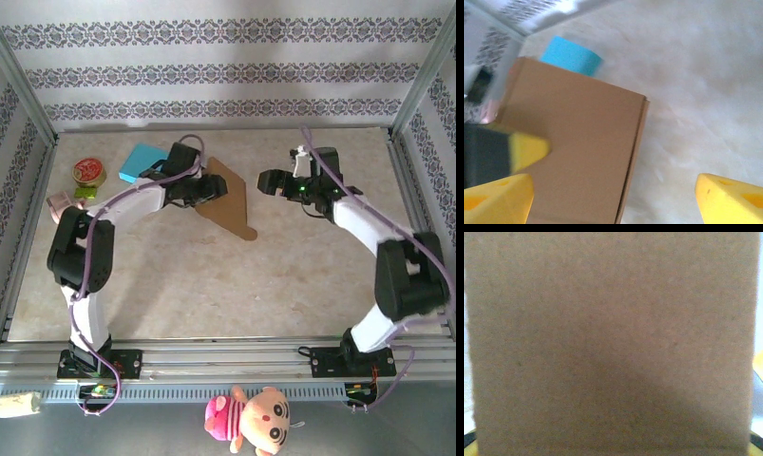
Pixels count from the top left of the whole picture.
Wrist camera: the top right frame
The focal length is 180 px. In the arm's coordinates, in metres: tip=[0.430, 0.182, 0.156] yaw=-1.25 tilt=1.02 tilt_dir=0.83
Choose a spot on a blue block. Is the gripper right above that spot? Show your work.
Blue block: pixel (574, 56)
Spot straight below the gripper: (699, 186)
Gap right in the image ≈ -0.199 m
Gap up in the image ≈ 0.262 m
Image right, in the arm's axes = (cos(yaw), sin(yaw)) = (cos(-1.25), sin(-1.25)) = (0.315, -0.949)
Image up, in the arm's axes = (-sin(yaw), cos(yaw)) = (0.949, 0.315)
Move = gap right · image right + gap up · image up = -0.199 · (0.315, -0.949) + 0.262 · (0.949, 0.315) = (0.186, 0.271) m
Goal = tip + move = (0.430, 0.182) + (0.186, 0.271) = (0.616, 0.453) m
Length of the move = √(0.186² + 0.271²) = 0.329 m
Lined up (within 0.02 m)? 0.329 ≥ 0.02, so no
